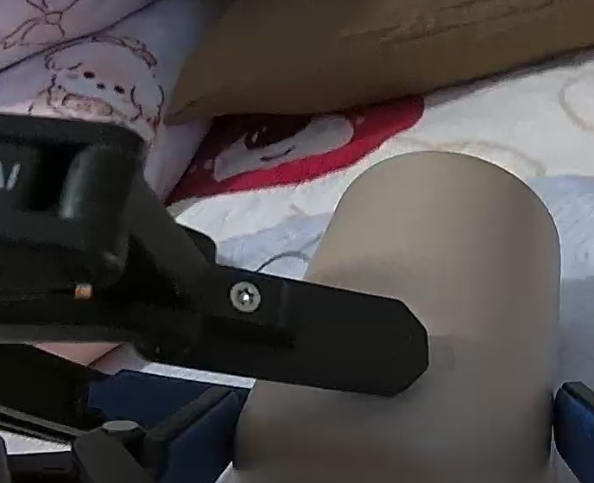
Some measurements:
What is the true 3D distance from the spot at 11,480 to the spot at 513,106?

37 centimetres

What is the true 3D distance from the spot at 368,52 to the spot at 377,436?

35 centimetres

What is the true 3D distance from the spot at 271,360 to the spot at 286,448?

2 centimetres

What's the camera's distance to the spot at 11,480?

8 centimetres

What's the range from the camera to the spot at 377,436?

10 centimetres

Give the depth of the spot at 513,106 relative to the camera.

38 centimetres

